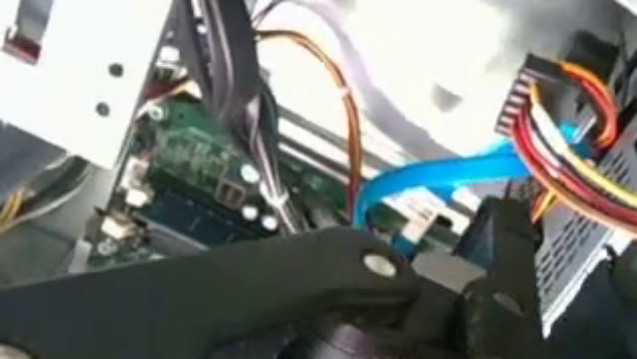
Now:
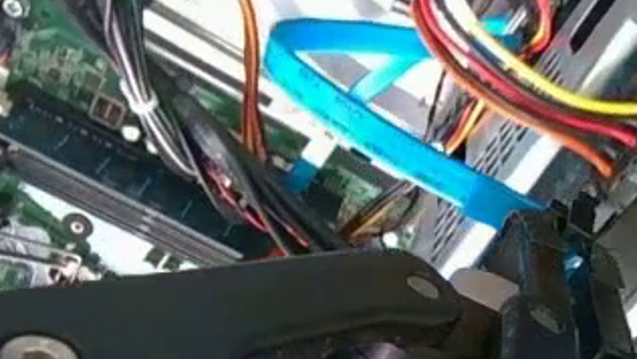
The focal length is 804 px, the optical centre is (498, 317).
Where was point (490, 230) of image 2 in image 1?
hidden
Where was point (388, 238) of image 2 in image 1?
hidden
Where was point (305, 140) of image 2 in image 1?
[405, 220]
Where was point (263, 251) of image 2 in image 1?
hidden
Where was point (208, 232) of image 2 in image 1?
hidden
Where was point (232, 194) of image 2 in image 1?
hidden
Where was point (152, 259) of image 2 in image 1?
hidden
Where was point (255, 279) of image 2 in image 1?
on the gripper
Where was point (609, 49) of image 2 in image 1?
out of view
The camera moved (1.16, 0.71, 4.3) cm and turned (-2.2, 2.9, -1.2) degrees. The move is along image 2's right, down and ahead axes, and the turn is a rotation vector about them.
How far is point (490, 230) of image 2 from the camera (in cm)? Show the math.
Same point in image 1: hidden, so can't triangulate
Depth ≈ 17.5 cm
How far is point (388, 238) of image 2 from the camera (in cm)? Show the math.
Same point in image 1: hidden, so can't triangulate
Depth ≈ 26.6 cm
